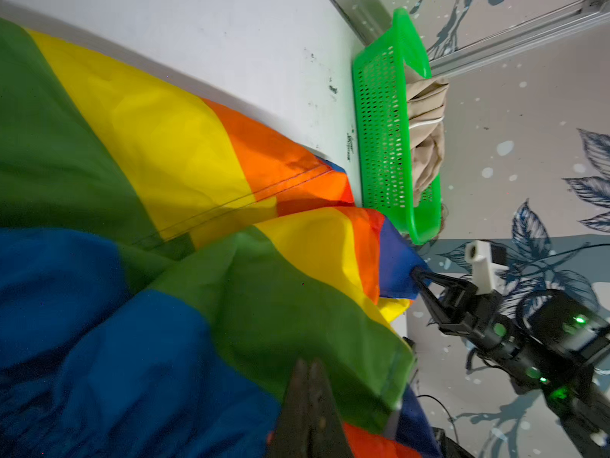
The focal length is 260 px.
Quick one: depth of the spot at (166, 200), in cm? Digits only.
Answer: 17.1
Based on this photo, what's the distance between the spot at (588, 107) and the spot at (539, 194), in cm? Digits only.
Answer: 17.7
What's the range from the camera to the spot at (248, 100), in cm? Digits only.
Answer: 26.6
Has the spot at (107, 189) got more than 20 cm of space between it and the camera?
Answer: Nope.
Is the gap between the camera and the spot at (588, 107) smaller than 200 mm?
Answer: Nope.
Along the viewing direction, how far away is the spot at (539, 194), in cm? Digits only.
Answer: 56.8
